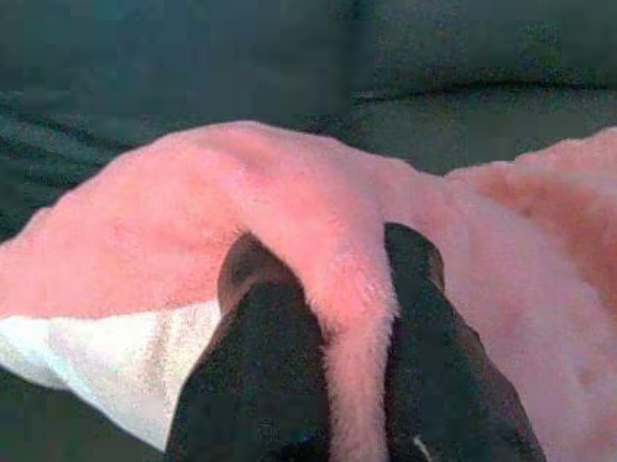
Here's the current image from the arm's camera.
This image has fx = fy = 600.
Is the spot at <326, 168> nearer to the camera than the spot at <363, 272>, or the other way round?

The spot at <363, 272>.

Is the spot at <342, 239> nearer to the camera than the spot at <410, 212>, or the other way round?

The spot at <342, 239>.

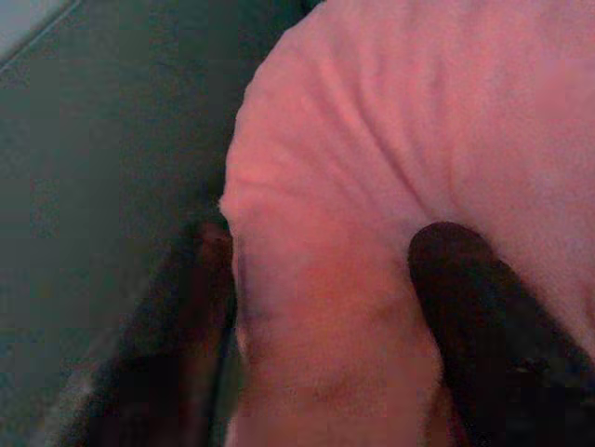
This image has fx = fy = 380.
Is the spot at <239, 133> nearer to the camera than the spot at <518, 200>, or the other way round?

The spot at <518, 200>.

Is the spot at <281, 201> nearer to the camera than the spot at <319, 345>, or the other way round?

The spot at <319, 345>.

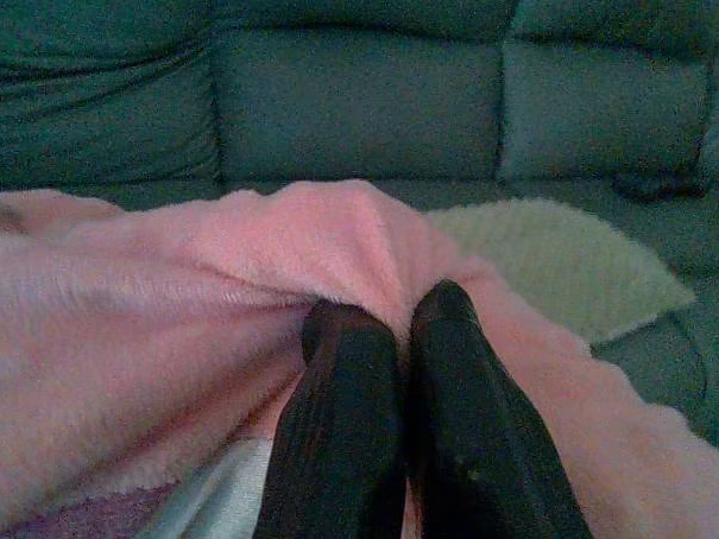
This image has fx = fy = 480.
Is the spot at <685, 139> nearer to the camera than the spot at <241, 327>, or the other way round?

The spot at <241, 327>.

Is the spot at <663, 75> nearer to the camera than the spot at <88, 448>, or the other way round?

The spot at <88, 448>.

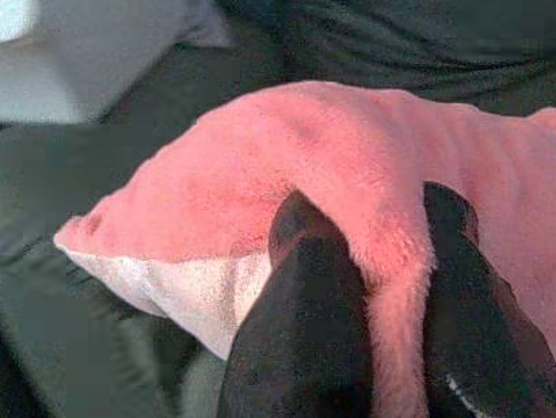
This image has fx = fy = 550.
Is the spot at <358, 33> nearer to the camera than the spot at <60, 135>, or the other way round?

The spot at <60, 135>.

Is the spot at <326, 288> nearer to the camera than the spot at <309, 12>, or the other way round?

The spot at <326, 288>.

